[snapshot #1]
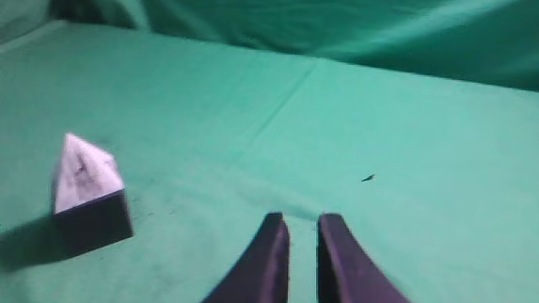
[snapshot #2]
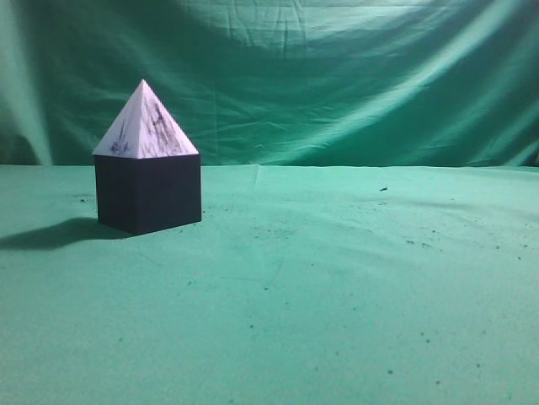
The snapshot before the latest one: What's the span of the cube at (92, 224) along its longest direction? 0.113 m.
